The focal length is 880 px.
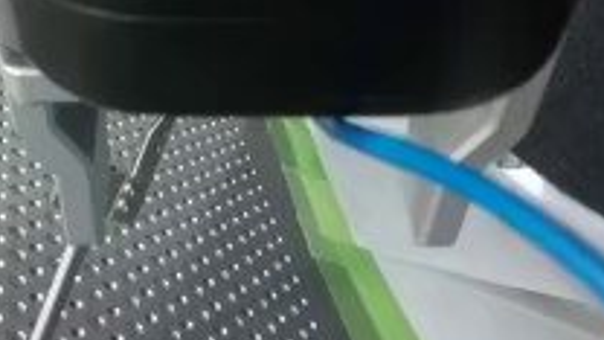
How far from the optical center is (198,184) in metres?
0.584

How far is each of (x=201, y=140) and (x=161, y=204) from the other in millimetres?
108

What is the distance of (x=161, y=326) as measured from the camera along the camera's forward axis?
44.1 centimetres

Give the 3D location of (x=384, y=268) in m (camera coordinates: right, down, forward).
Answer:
(0.055, 0.066, 0.600)

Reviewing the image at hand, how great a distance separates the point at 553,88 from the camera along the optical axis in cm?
95.0

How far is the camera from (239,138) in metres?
0.669

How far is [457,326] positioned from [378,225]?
10.4 centimetres

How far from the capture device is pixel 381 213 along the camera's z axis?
671mm

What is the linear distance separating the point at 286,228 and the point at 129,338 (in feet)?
0.600

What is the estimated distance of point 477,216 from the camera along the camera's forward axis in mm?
754

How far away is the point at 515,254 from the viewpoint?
0.719 metres

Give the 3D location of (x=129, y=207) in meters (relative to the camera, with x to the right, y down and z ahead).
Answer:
(-0.064, 0.014, 0.320)

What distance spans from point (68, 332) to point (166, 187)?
17.0 cm

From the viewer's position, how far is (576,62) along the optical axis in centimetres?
93.4

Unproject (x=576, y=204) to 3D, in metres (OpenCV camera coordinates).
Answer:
(0.272, 0.035, 0.926)

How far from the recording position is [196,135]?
0.643m

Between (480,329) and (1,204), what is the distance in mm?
316

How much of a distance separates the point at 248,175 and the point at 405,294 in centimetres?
13.6
